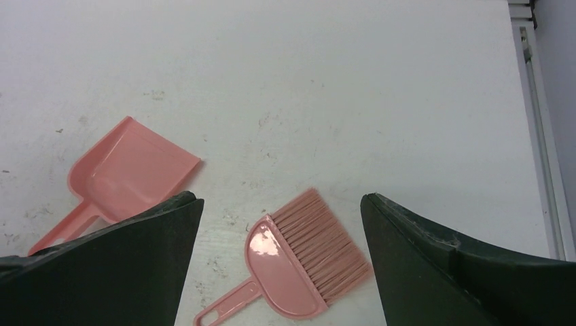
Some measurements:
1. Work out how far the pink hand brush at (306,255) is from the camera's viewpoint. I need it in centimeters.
~33.3 centimeters
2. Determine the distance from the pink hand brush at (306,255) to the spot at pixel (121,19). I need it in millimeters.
~521 millimeters
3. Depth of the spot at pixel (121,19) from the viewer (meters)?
~0.527 meters
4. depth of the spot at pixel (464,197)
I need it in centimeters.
~33.7 centimeters
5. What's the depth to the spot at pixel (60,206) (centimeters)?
~39.6 centimeters
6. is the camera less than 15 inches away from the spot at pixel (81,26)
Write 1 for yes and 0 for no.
0
